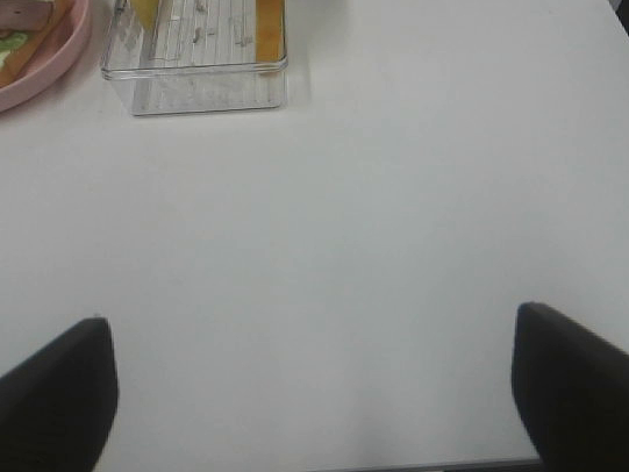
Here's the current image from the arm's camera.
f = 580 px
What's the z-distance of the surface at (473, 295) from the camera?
About 35.4 centimeters from the camera.
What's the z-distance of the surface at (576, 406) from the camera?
About 9.9 centimeters from the camera.
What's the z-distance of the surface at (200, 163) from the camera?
About 41.3 centimeters from the camera.
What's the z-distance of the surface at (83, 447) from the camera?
About 10.6 centimeters from the camera.
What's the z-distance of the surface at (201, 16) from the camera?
About 50.0 centimeters from the camera.
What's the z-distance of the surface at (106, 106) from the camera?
About 44.5 centimeters from the camera.
